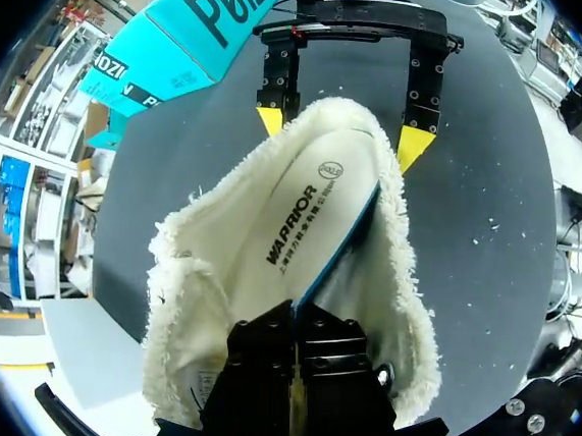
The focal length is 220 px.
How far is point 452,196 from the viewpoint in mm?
134

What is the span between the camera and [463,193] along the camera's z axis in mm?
131

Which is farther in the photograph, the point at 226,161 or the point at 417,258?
the point at 226,161

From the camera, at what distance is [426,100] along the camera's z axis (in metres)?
0.090

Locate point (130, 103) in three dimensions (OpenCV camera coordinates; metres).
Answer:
(-0.285, -0.207, 0.264)

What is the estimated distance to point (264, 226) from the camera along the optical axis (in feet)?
0.398

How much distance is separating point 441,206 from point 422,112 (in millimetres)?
77

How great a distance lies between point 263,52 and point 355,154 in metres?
0.212

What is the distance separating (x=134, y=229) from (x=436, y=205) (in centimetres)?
32.7

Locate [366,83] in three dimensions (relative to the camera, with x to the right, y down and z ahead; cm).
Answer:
(7.2, -13.1, 16.9)

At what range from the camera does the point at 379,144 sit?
111mm

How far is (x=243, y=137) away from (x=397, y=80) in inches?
6.42

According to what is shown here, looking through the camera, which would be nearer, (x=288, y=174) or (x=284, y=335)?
(x=284, y=335)

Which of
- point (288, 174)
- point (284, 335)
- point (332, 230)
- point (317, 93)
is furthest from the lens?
point (317, 93)

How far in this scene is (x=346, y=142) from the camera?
0.417 ft

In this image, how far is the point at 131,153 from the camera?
0.259m

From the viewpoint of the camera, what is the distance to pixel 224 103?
213 millimetres

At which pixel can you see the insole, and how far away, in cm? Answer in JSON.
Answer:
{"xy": [295, 221], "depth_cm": 11.8}
